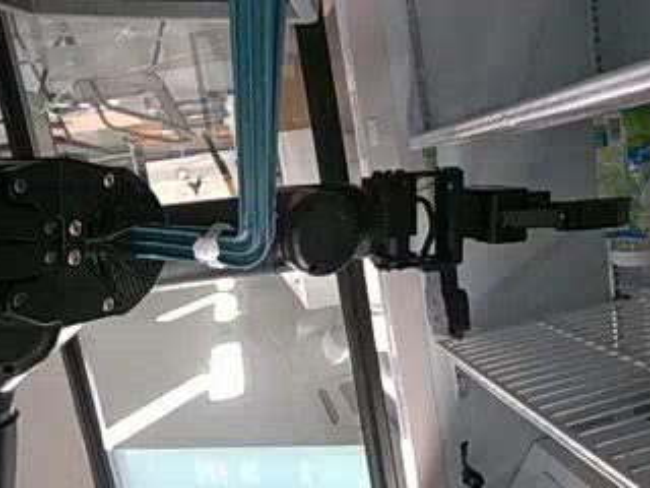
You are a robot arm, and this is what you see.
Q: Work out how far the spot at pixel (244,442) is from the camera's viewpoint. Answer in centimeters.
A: 74 cm from the camera.
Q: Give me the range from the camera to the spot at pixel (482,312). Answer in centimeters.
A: It's 66 cm away.
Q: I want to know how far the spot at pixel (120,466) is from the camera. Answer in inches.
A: Around 29 in.
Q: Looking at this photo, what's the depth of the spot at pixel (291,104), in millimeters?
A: Estimated at 620 mm.
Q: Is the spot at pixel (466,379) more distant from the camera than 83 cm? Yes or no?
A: no
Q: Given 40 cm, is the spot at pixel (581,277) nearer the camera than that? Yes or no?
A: no
